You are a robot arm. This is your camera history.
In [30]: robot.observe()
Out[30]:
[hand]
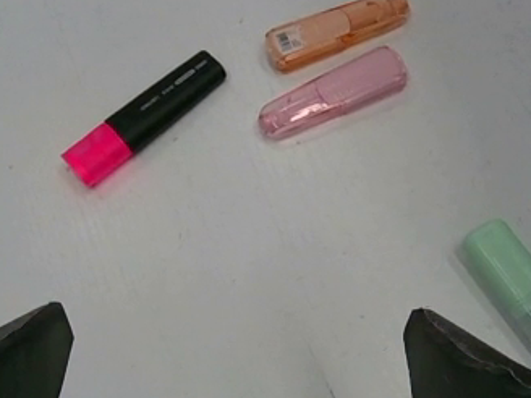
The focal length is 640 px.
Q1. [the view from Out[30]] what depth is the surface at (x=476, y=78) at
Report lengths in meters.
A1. 0.355 metres

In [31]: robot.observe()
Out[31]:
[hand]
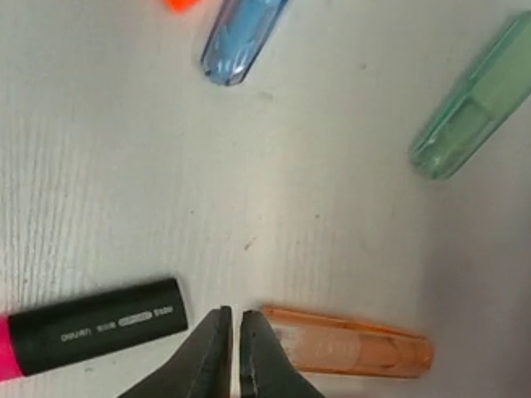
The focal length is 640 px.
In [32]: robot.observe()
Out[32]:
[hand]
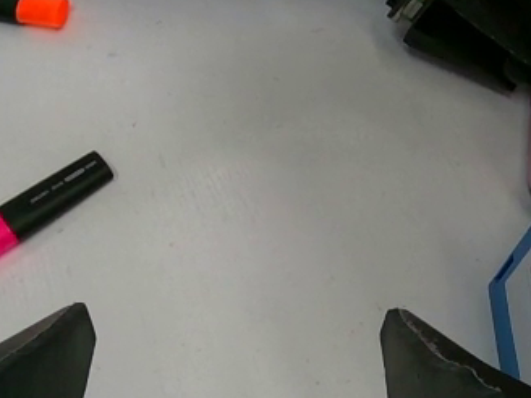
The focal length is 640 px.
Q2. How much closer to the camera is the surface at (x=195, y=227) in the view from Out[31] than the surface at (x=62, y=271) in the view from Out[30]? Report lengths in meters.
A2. 0.064 metres

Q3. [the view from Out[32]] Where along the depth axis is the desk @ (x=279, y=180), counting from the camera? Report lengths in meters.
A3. 0.413 metres

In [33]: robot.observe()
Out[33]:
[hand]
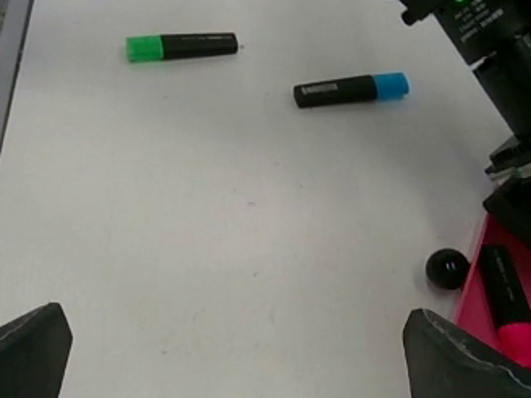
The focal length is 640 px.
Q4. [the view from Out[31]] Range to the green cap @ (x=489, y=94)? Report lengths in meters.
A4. 0.279 metres

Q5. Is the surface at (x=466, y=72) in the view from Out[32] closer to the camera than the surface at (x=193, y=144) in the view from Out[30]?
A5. No

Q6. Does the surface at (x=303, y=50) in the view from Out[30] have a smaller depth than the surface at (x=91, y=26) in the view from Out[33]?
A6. Yes

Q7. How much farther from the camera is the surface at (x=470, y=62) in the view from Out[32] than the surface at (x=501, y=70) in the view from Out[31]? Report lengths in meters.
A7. 0.150 metres

